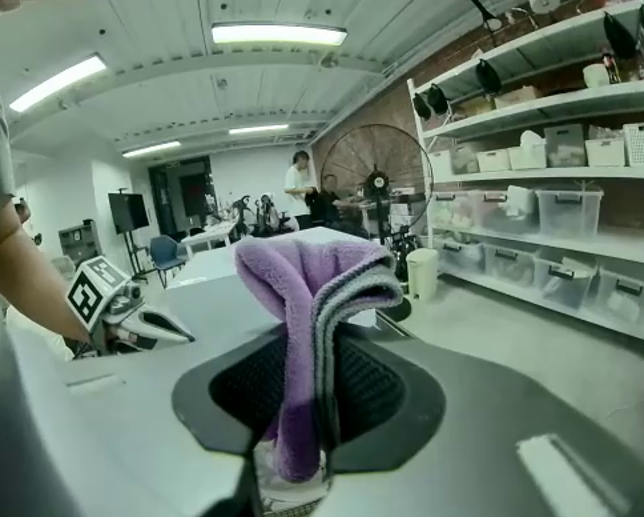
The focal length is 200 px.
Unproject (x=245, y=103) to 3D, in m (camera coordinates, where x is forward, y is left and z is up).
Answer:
(2.692, 1.333, 2.637)

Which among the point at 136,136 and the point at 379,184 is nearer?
the point at 379,184

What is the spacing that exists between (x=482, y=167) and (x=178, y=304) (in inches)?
69.07

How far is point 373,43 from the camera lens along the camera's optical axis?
5.148 feet

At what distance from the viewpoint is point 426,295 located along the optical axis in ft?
5.410

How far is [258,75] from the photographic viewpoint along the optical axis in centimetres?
197.2

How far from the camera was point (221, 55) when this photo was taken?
137.8 cm

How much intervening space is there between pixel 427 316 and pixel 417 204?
1305 mm

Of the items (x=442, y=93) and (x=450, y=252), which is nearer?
(x=442, y=93)

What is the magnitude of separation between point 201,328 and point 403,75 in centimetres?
320.6

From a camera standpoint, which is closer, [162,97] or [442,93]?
[442,93]

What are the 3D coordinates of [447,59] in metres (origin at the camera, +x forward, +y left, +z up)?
(1.295, -1.391, 2.042)

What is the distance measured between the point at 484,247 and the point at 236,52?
3.155m

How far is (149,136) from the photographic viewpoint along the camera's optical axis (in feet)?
8.695

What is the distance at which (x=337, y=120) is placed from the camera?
11.237ft

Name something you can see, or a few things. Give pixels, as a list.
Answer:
- folded purple cloth (308,287)

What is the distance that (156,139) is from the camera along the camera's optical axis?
2725mm

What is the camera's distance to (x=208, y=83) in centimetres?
184.9
